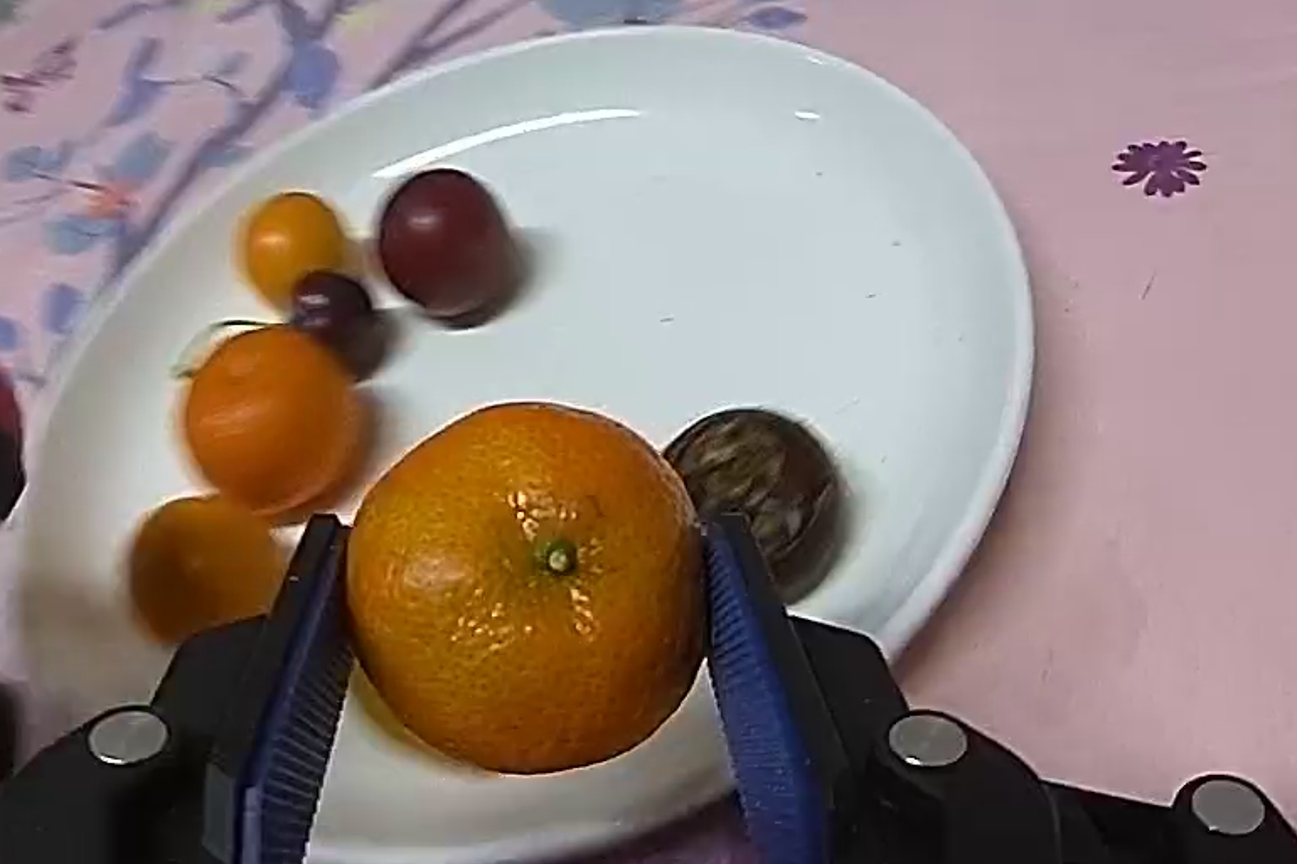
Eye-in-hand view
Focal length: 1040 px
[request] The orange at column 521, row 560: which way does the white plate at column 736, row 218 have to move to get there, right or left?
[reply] Left
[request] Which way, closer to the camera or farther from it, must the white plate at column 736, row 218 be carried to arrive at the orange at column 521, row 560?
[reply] Closer
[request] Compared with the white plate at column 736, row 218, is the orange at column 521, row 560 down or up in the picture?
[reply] Down
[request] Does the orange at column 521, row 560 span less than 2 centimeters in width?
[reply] Nope
